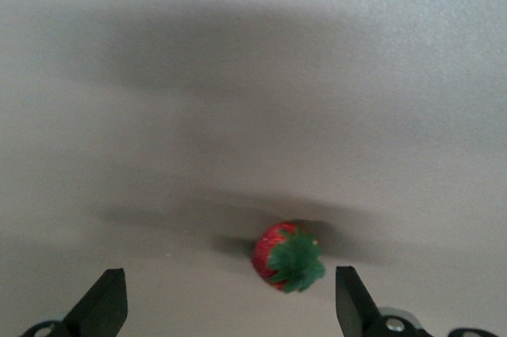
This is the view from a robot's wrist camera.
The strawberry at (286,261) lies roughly 3cm from the fingertips.
